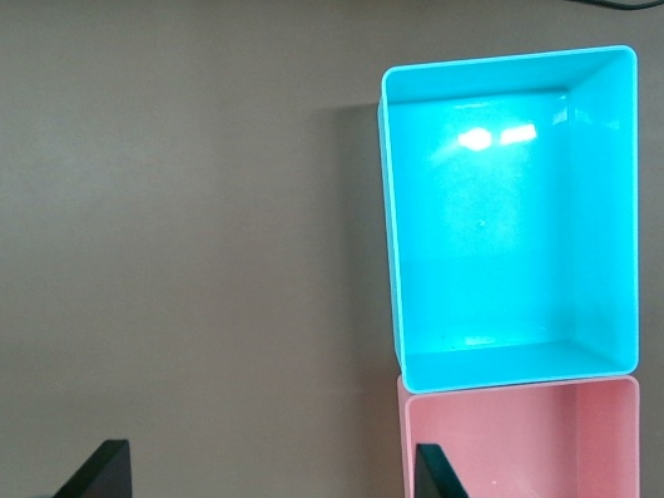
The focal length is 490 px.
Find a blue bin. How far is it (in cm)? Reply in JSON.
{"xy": [510, 151], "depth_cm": 56.1}
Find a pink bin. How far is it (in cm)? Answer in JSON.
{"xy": [549, 450], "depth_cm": 59.6}
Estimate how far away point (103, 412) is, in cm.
60.0
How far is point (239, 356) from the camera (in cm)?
59.0
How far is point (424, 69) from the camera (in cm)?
45.4
